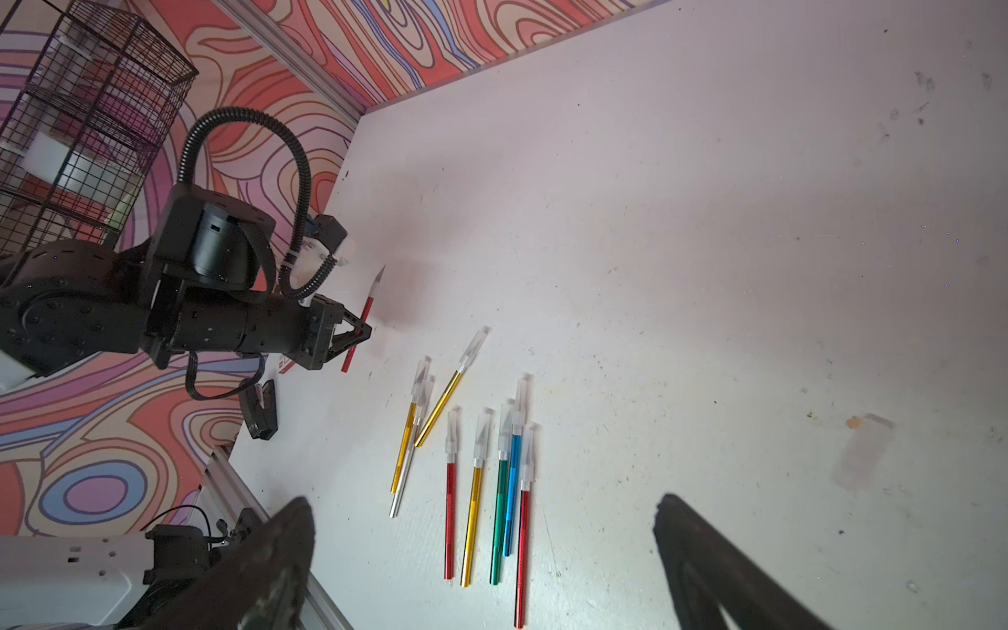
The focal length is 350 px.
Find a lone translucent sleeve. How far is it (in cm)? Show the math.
Location: (863, 453)
Edge pixels: (839, 486), (877, 415)
Size in the image = √((877 - 839)² + (486 - 415)²) = 81 px
Actual size ≈ 4.5 cm
Distance from the camera = focal length × actual size / size in the image = 350 × 4.5 / 81 = 19.4 cm
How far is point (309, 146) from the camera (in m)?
0.759
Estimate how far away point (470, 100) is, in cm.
56.0
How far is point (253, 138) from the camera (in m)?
0.683
